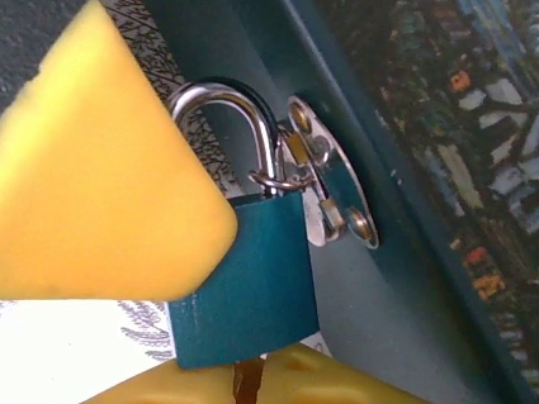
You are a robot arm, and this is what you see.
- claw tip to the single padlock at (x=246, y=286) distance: 1.1 in
